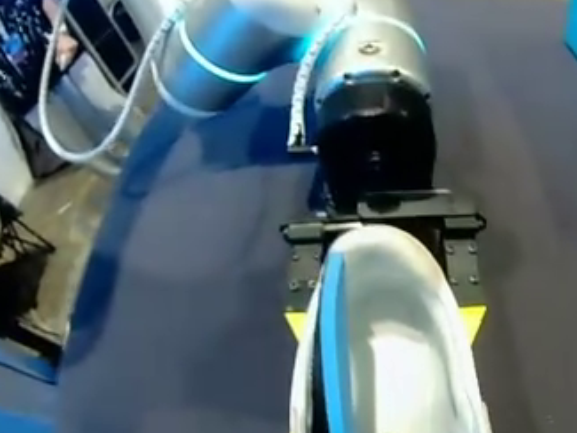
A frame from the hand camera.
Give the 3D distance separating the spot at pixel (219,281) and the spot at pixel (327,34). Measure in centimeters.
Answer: 22.9 centimeters.
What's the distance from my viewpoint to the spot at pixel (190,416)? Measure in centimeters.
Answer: 25.8 centimeters.
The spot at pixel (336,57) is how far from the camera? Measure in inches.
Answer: 10.9 inches.
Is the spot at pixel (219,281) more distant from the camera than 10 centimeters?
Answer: Yep.
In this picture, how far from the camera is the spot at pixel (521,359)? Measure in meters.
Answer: 0.203 meters.
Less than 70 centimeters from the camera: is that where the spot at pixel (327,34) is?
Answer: Yep.
